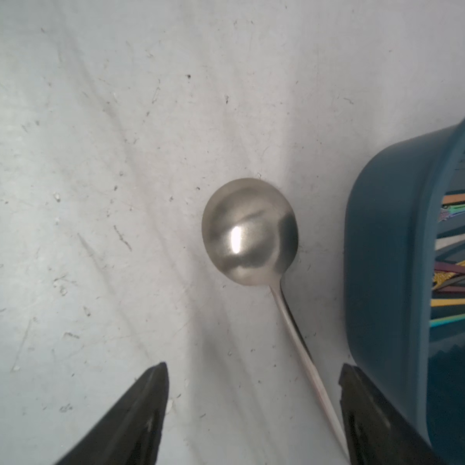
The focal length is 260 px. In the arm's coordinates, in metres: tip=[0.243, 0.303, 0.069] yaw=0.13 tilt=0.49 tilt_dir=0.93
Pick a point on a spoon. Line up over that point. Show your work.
Spoon: at (249, 230)
Where the gripper would land: (221, 318)
Error right in the picture ≈ 0.015 m
Error up in the picture ≈ 0.045 m
Picture right, in the arm's axes = (cos(yaw), sin(yaw)) = (cos(0.13), sin(0.13)) = (0.992, 0.130)
Picture up, in the arm's axes = (-sin(yaw), cos(yaw)) = (-0.130, 0.992)
Move = error right × picture right + error up × picture up = 0.015 × (0.992, 0.130) + 0.045 × (-0.130, 0.992) = (0.009, 0.047) m
Goal = tip + move = (0.243, 0.303) + (0.009, 0.047) = (0.252, 0.350) m
Length of the move = √(0.009² + 0.047²) = 0.048 m
Lined up to begin with (within 0.02 m)? 0.048 ≥ 0.02, so no
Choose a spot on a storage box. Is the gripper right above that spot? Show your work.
Storage box: at (387, 250)
Where the gripper would land: (221, 318)
Error right in the picture ≈ 0.069 m
Error up in the picture ≈ 0.040 m
Picture right, in the arm's axes = (cos(yaw), sin(yaw)) = (cos(0.13), sin(0.13)) = (0.992, 0.130)
Picture up, in the arm's axes = (-sin(yaw), cos(yaw)) = (-0.130, 0.992)
Move = error right × picture right + error up × picture up = 0.069 × (0.992, 0.130) + 0.040 × (-0.130, 0.992) = (0.063, 0.049) m
Goal = tip + move = (0.243, 0.303) + (0.063, 0.049) = (0.306, 0.352) m
Length of the move = √(0.063² + 0.049²) = 0.080 m
Lined up (within 0.02 m)? 0.080 ≥ 0.02, so no
